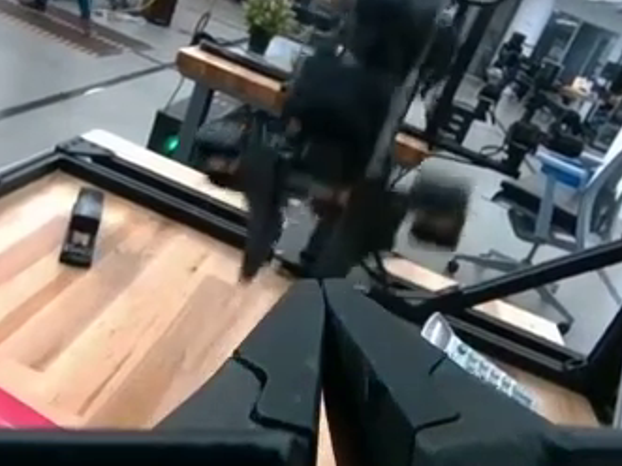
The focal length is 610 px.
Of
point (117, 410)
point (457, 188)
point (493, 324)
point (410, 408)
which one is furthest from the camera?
point (493, 324)

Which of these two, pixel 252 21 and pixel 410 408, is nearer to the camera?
pixel 410 408

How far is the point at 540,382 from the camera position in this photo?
0.763 meters

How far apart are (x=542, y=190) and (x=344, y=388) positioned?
123.12 inches

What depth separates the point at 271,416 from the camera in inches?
2.42

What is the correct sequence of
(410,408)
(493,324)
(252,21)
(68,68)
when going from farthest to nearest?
(68,68) > (252,21) > (493,324) > (410,408)

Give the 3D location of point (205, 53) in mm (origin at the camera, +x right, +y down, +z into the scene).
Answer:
(-326, -554, 1836)

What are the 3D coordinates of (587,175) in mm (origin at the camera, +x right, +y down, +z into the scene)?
(1325, -280, 2995)

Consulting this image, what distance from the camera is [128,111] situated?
368.8 centimetres

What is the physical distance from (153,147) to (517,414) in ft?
7.718

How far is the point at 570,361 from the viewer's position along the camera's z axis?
789 millimetres

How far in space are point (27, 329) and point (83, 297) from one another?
0.071 metres

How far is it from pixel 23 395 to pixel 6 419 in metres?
0.085

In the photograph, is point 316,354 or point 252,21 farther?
point 252,21

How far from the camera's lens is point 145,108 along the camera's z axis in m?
3.837

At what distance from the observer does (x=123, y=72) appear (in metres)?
4.350

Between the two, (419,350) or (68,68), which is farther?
(68,68)

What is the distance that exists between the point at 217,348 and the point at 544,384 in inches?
16.53

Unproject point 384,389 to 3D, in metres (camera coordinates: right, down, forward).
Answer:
(0.008, 0.018, 0.070)

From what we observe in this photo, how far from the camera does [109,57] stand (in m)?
4.553

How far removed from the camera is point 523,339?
0.816 meters

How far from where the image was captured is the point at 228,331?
61.2 centimetres

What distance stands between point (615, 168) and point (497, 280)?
2.369 meters
